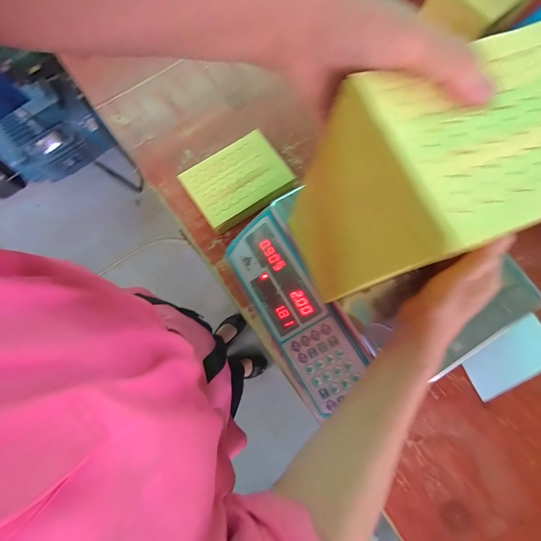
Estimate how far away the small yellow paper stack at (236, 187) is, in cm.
48.5
